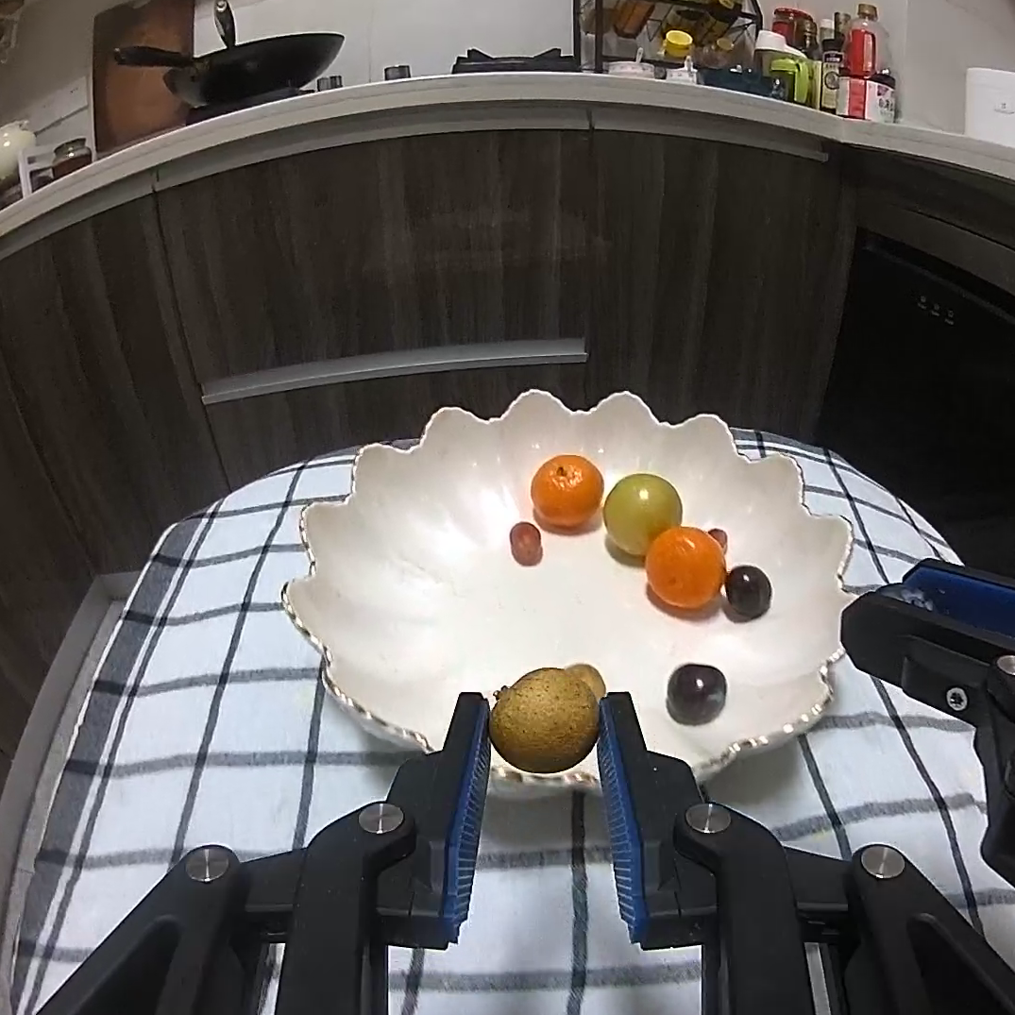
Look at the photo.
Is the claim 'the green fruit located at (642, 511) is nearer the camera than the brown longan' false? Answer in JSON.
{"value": "yes"}
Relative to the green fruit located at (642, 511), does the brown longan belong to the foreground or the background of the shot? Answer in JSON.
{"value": "the foreground"}
